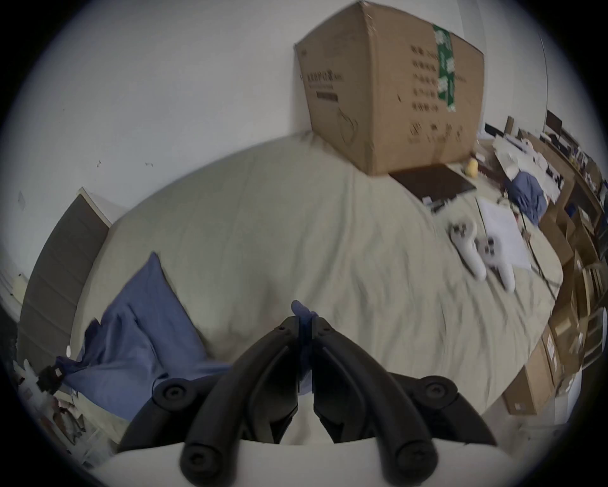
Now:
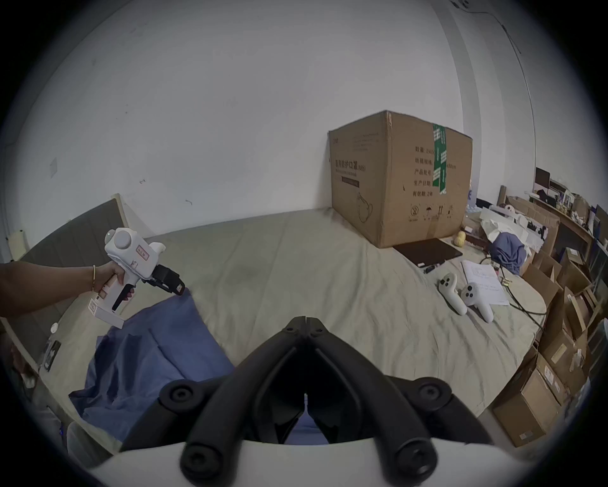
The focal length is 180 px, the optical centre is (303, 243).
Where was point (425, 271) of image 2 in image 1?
[432, 211]
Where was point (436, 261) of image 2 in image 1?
[445, 194]
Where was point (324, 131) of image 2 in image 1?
[288, 45]
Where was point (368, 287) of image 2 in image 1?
[356, 236]
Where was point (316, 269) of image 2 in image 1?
[288, 214]
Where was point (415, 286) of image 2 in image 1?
[420, 234]
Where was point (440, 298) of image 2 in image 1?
[454, 253]
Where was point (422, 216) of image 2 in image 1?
[425, 136]
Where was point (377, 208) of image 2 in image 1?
[364, 125]
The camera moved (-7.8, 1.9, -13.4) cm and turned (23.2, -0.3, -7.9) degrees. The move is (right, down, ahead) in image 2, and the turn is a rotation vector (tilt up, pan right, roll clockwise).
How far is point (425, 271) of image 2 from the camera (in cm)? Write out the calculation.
Same point in image 1: (432, 211)
Lens distortion: too large to triangulate
Depth by eye ≈ 48.9 cm
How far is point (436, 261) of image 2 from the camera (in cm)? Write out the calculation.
Same point in image 1: (445, 194)
Lens distortion: too large to triangulate
Depth by eye ≈ 53.1 cm
